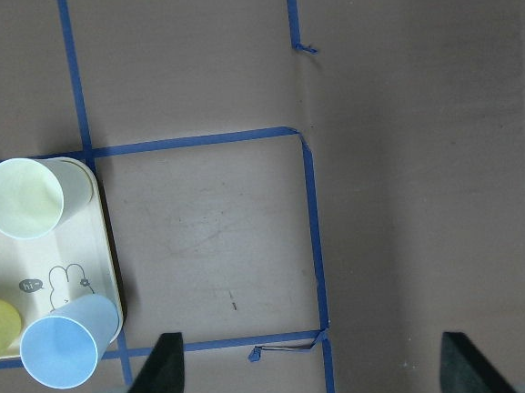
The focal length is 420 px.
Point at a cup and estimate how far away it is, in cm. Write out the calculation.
Pixel: (64, 346)
Endpoints: (55, 310), (90, 374)
Apparent size = √((90 − 55)² + (374 − 310)²) = 73 px
Physical size ≈ 7.3 cm
Depth = focal length × physical size / apparent size = 420 × 7.3 / 73 = 42.0 cm
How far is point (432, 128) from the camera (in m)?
0.46
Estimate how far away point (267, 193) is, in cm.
47.1
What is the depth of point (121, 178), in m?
0.47
